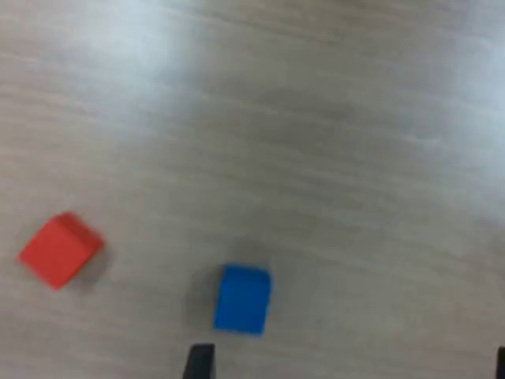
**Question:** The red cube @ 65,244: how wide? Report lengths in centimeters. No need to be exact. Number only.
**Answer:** 3

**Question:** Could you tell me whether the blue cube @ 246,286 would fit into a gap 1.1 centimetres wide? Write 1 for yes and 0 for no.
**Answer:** 0

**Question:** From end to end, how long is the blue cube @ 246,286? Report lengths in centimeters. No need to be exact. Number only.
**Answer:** 3

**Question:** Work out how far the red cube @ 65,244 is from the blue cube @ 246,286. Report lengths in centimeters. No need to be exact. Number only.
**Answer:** 9

